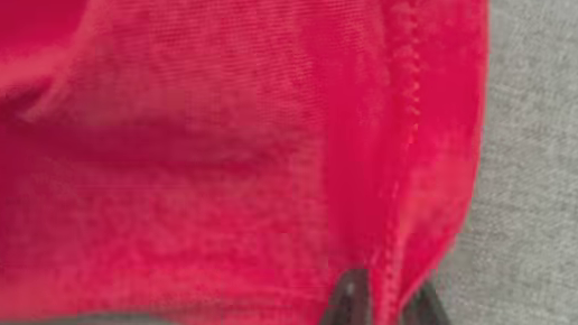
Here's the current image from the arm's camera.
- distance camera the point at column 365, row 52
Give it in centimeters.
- 9.9cm
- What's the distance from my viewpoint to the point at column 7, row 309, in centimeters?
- 9.8cm
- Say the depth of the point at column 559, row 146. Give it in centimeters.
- 11.1cm
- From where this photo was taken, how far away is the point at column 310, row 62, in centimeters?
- 9.9cm
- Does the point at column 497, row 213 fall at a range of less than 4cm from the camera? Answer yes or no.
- no
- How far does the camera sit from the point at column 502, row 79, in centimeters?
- 12.3cm
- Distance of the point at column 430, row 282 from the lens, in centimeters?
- 9.1cm
